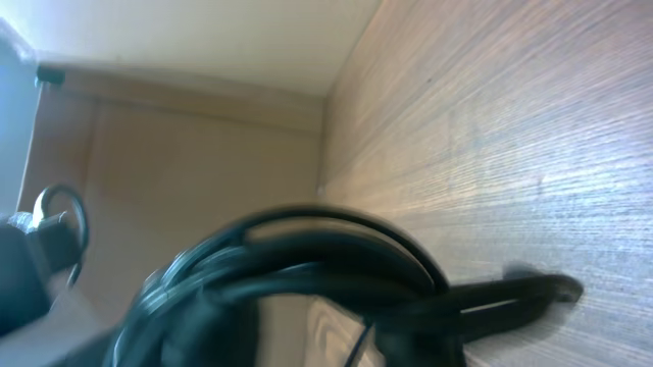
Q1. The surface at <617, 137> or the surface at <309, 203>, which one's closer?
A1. the surface at <617, 137>

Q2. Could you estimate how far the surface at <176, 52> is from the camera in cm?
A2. 79.1 cm

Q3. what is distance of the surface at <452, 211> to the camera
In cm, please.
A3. 31.3 cm

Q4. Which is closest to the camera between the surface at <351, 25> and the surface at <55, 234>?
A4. the surface at <55, 234>

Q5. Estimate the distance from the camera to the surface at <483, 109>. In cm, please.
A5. 28.8 cm

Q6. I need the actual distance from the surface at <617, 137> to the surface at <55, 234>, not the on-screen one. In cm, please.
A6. 27.8 cm

